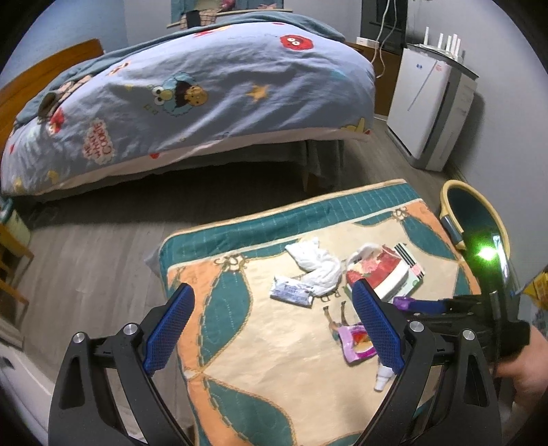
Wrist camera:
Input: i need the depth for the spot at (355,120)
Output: 403 mm.
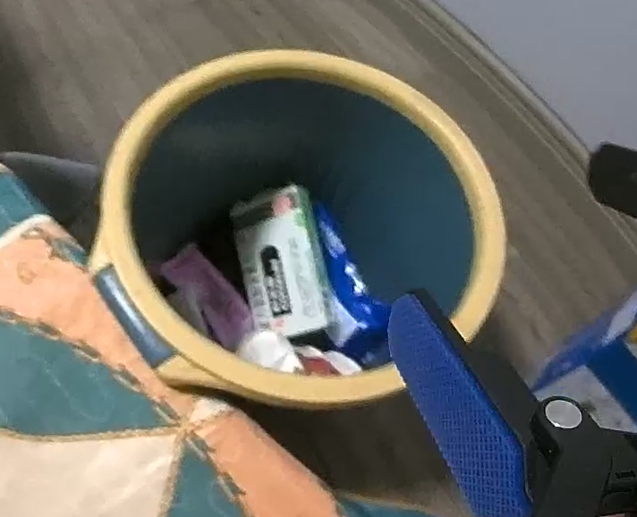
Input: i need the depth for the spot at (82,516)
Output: 255 mm.
